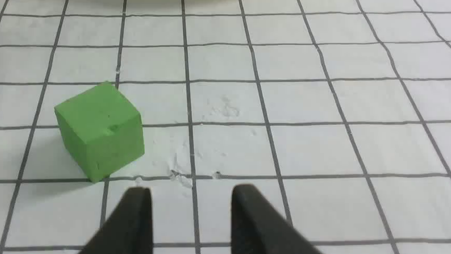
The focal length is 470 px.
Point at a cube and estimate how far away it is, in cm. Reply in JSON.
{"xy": [100, 123], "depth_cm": 24.6}
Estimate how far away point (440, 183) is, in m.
0.26
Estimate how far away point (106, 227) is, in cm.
9.3
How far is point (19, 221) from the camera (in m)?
0.24
